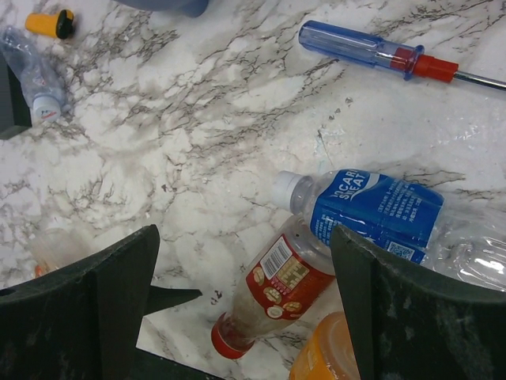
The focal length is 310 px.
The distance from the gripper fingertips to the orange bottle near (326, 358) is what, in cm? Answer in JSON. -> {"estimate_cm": 11.3}
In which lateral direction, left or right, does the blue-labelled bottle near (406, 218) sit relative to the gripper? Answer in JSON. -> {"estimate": "right"}
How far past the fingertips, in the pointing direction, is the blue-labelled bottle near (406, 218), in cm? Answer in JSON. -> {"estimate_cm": 2.3}
